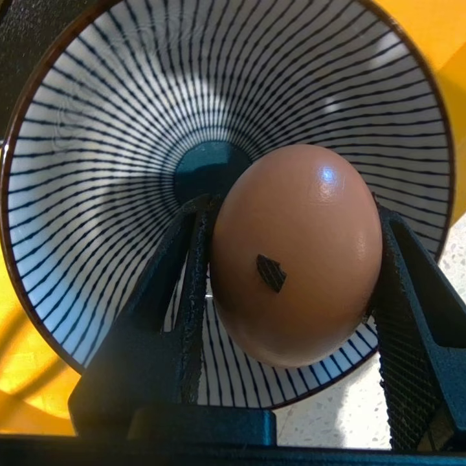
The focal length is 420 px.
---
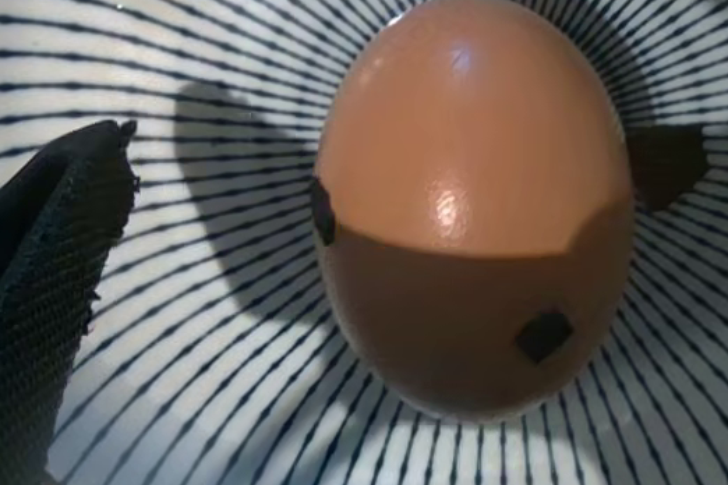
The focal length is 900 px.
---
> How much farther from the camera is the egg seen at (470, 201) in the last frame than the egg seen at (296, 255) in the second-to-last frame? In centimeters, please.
2.0 centimeters
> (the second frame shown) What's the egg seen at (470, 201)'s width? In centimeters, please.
about 4.5 centimeters
